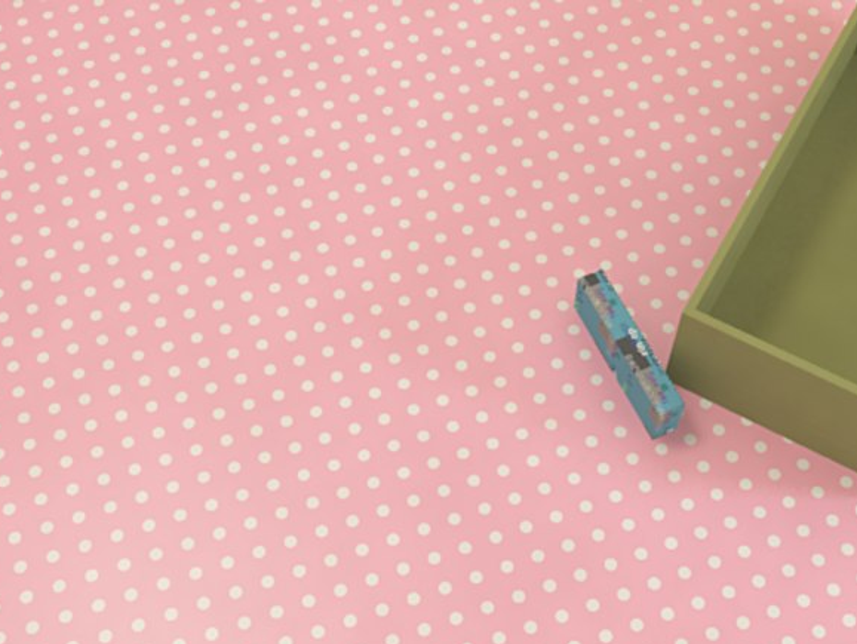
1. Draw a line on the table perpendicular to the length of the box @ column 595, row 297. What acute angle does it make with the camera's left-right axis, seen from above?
21 degrees
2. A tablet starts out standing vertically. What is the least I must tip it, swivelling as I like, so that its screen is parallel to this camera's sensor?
60 degrees
